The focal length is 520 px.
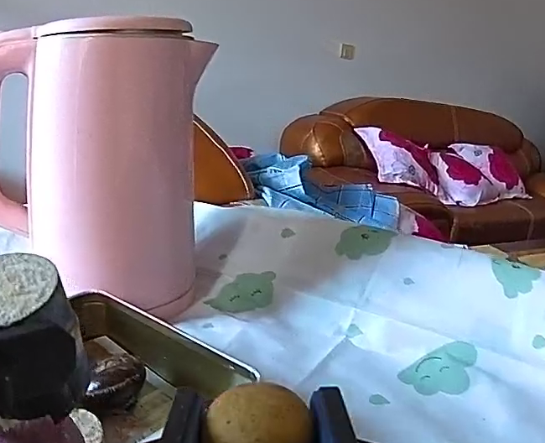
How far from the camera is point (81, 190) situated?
0.35 meters

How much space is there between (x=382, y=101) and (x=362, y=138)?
41.9 centimetres

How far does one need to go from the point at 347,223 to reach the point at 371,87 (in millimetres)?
2791

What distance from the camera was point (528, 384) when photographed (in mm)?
327

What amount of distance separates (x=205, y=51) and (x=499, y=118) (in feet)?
11.44

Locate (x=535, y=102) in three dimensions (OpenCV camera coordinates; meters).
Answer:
(2.188, -1.028, 3.830)

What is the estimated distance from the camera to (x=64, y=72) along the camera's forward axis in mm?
328

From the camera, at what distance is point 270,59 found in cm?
273.0

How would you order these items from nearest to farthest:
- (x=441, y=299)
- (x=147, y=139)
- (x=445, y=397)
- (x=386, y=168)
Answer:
(x=445, y=397), (x=147, y=139), (x=441, y=299), (x=386, y=168)

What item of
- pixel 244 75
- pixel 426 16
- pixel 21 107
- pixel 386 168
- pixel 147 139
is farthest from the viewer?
pixel 426 16

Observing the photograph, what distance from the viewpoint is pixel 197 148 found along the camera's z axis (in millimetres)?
1390

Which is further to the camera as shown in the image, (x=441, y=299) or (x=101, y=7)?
(x=101, y=7)

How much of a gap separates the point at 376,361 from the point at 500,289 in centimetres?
11.9

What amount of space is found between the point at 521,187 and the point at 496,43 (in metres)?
1.25

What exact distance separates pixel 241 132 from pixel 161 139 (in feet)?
8.00

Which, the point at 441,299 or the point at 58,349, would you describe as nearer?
the point at 58,349

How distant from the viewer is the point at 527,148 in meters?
3.45

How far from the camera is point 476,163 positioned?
2.83 m

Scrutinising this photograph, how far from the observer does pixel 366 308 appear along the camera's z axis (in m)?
0.40

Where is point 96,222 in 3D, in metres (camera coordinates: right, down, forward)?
(-0.126, 0.000, 0.355)

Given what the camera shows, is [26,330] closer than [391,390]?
Yes

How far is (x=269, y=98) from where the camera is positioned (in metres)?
2.78

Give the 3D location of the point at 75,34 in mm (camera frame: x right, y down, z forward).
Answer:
(-132, -130, 318)
